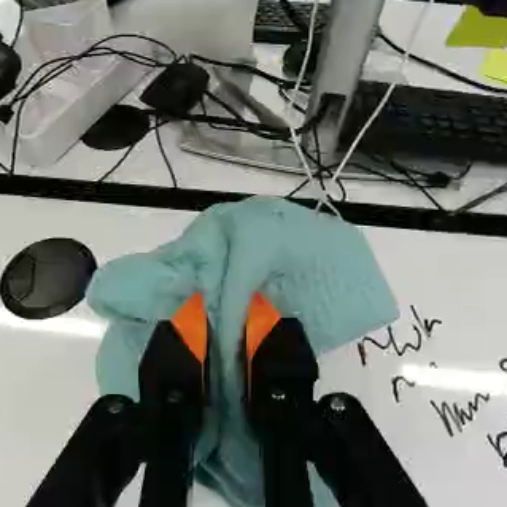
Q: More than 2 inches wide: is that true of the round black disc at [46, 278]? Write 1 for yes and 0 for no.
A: 1
